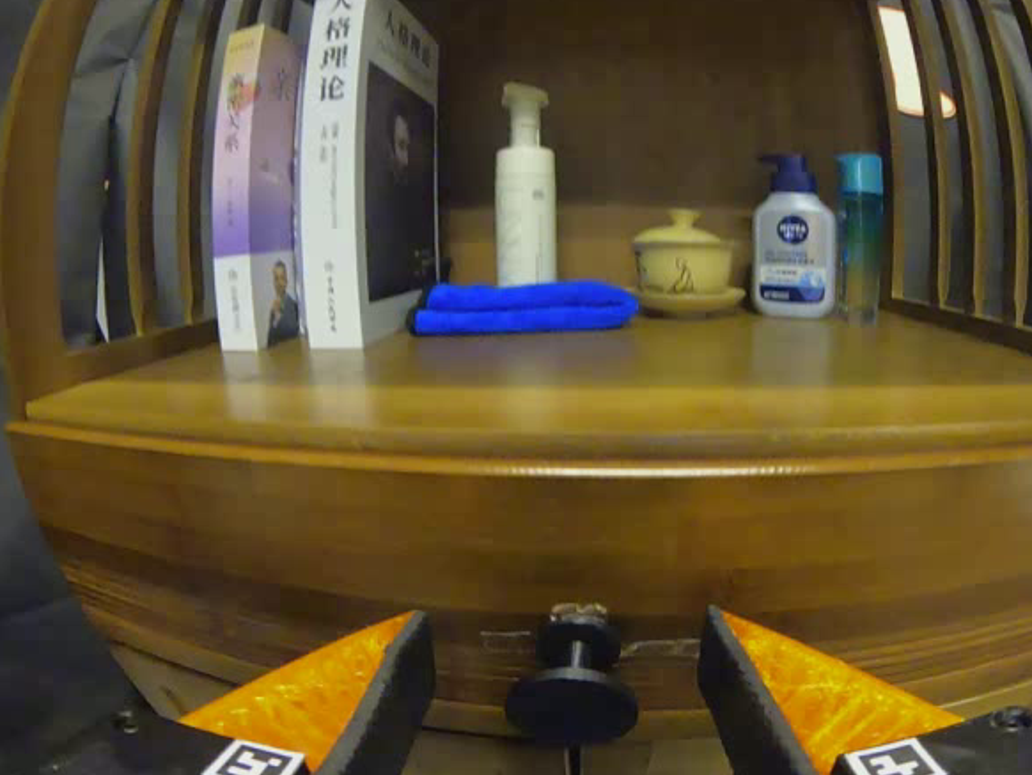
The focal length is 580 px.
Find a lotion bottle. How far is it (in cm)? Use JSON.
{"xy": [793, 238], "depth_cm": 38.8}
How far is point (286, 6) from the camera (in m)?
0.344
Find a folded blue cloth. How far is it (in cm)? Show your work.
Pixel: (523, 305)
Edges: (413, 311), (636, 304)
Apparent span = √((636 - 413)² + (311 - 304)²) = 223 px
Actual span ≈ 13.5 cm
Distance = focal length × actual span / apparent span = 580 × 13.5 / 223 = 35.1 cm
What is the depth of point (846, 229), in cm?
37.7
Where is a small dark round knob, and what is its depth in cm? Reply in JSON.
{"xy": [573, 690], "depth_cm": 12.3}
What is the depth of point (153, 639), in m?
0.189
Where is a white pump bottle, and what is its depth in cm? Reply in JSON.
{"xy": [525, 188], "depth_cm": 38.1}
